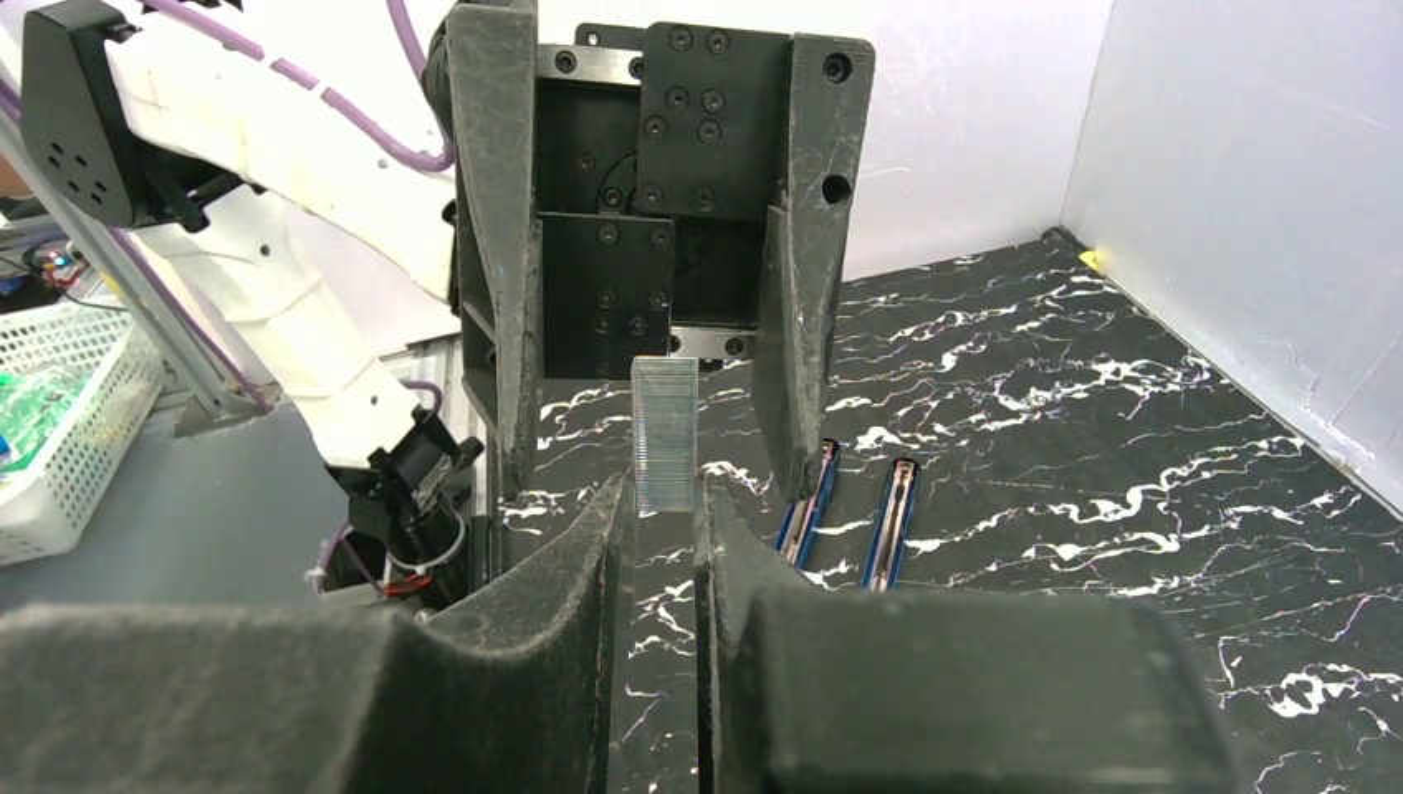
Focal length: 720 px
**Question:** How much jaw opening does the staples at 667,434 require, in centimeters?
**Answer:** 1.3 centimeters

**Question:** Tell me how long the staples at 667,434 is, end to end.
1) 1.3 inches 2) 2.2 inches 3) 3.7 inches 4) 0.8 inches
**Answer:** 1)

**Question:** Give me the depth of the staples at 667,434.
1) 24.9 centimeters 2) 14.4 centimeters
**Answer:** 2)

